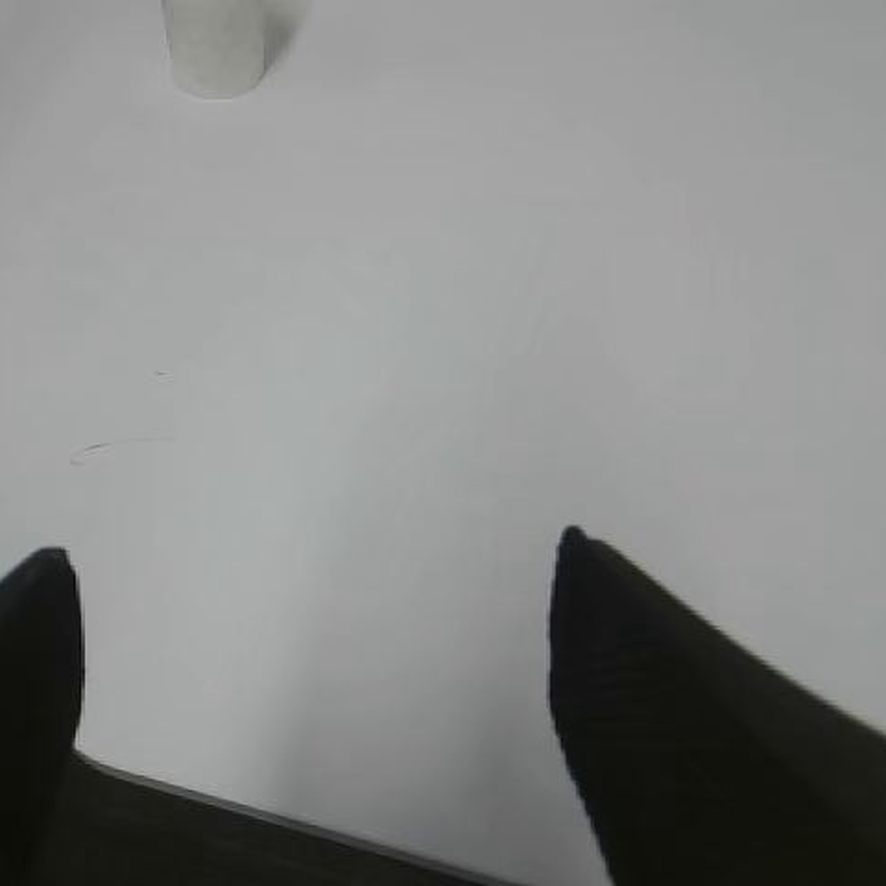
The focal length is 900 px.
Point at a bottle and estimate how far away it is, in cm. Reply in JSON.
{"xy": [216, 35], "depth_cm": 48.9}
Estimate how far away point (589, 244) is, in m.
0.470
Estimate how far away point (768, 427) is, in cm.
40.8
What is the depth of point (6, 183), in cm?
47.8
